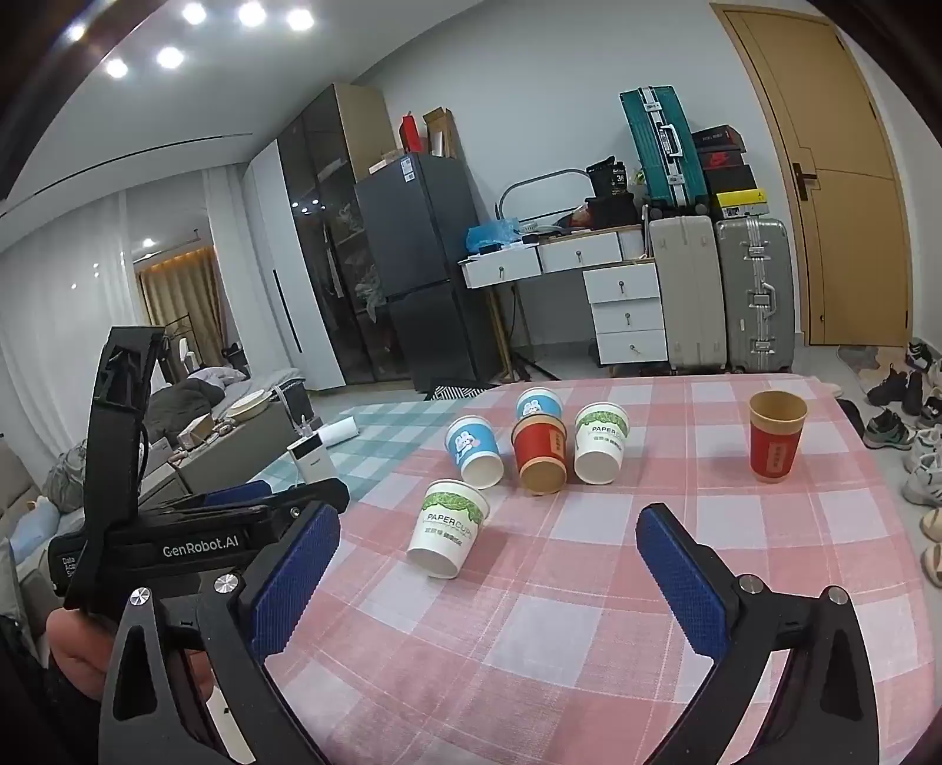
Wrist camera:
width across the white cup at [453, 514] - 0.06m
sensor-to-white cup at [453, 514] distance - 0.34m
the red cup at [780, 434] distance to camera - 0.27m
